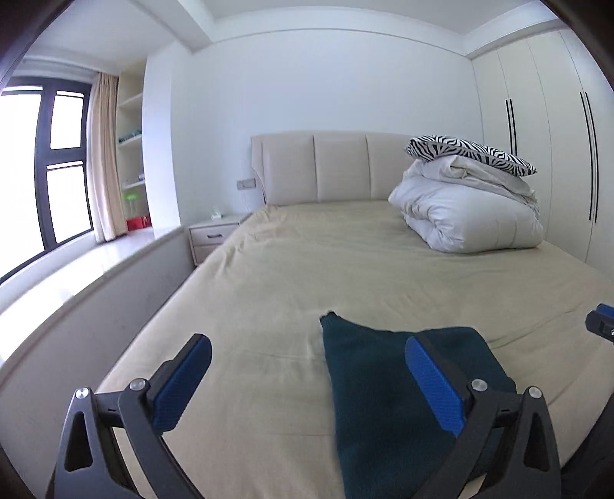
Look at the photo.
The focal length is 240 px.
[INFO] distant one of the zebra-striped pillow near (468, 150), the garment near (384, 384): the zebra-striped pillow
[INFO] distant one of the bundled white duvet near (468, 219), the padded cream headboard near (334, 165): the padded cream headboard
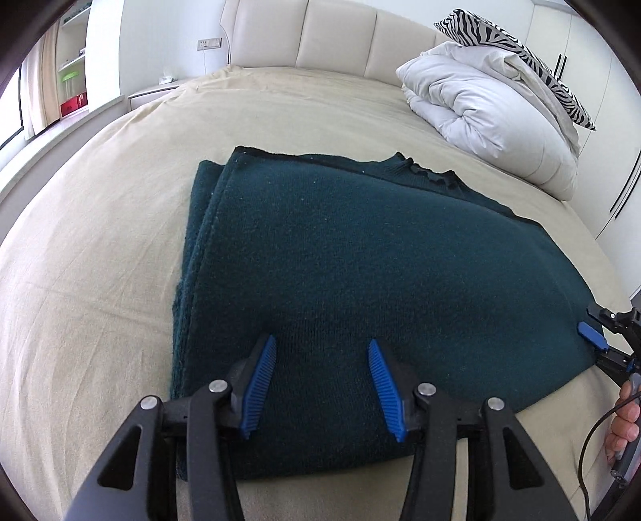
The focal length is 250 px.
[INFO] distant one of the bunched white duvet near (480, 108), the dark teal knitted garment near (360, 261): the bunched white duvet
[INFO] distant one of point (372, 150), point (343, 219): point (372, 150)
